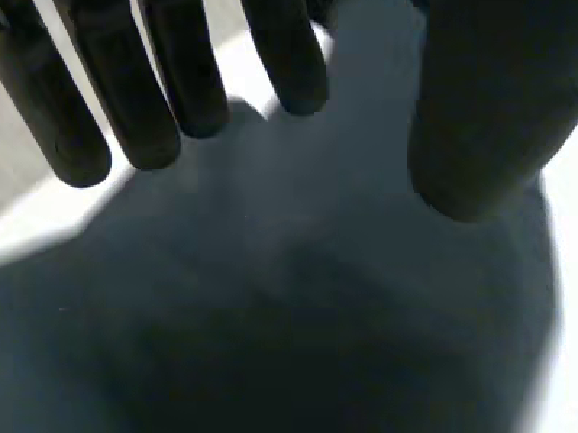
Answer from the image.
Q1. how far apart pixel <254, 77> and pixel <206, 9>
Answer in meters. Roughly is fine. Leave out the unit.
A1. 0.30

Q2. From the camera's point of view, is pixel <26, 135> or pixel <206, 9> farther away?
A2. pixel <206, 9>

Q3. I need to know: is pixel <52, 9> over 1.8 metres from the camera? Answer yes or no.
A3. No

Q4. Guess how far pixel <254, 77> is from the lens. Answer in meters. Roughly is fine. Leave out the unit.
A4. 0.68

